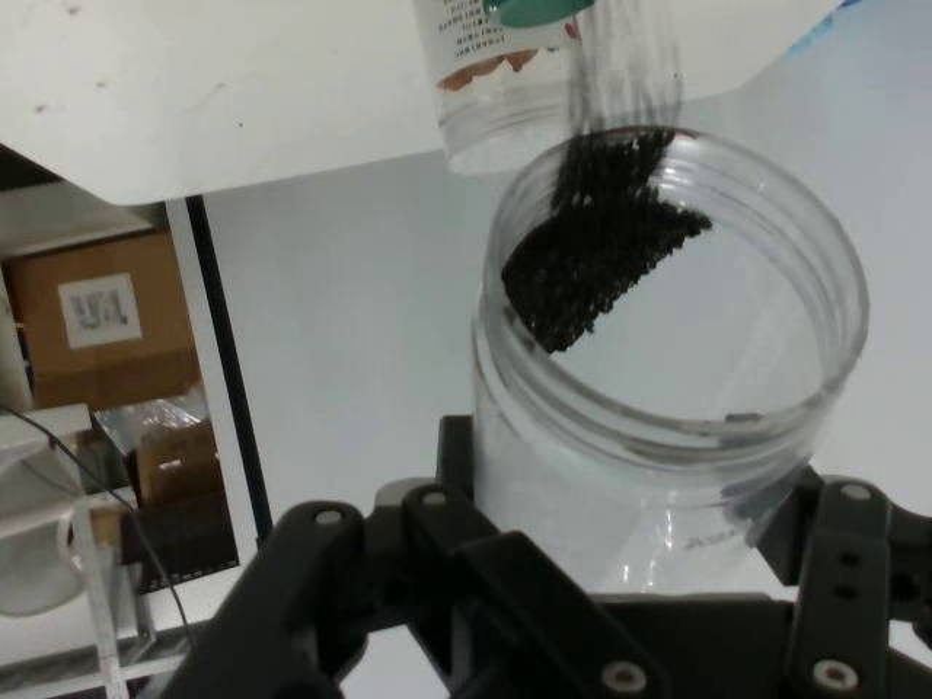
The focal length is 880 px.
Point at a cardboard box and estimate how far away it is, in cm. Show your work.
Location: (102, 306)
Edges: (88, 244), (120, 406)
Size in pixels = sqrt((120 - 88)^2 + (406 - 244)^2) = 165 px
Actual size: about 23.4 cm
Distance from the camera = focal length * actual size / size in pixels = 880 * 23.4 / 165 = 124.8 cm
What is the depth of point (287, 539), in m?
0.13
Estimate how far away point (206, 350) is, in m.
1.01
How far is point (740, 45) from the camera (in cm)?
69.5
